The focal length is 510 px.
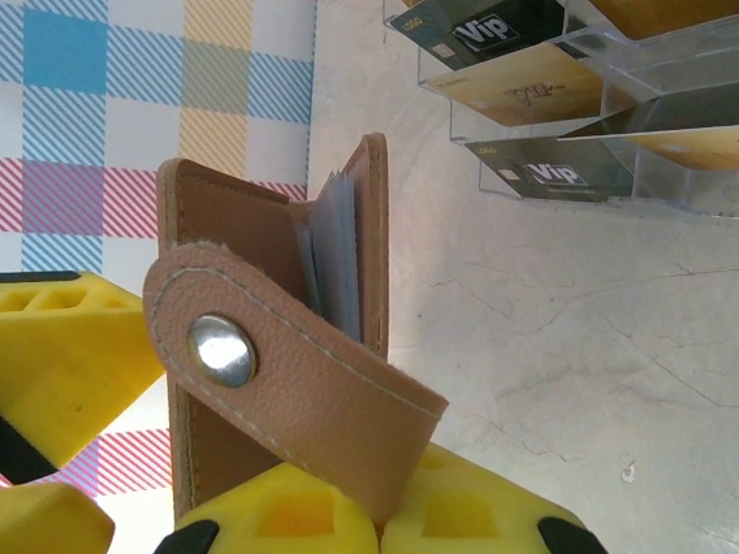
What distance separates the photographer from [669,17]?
0.154m

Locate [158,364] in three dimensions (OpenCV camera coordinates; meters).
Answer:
(-0.057, 0.024, 0.137)

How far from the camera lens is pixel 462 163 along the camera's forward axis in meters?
0.350

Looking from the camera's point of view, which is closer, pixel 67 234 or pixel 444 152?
pixel 444 152

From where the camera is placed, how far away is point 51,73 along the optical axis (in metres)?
0.598

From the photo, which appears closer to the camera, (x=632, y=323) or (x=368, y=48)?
(x=632, y=323)

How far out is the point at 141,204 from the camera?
651mm

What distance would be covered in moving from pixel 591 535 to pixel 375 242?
0.055 meters

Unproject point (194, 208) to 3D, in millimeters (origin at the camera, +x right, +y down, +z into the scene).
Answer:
(-34, -13, 100)

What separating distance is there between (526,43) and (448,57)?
4.9 cm

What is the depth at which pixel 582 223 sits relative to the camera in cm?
25.3

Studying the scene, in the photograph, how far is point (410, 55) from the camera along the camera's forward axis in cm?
42.2

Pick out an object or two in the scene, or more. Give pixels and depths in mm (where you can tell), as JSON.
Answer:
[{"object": "closure strap", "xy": [337, 412], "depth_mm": 61}, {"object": "clear tray", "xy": [727, 181]}, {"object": "pale inner sleeves", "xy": [337, 258]}]

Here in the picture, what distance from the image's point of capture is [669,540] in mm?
208

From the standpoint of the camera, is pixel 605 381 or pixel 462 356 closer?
pixel 605 381

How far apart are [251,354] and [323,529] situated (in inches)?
1.19

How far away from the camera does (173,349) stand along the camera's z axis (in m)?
0.063
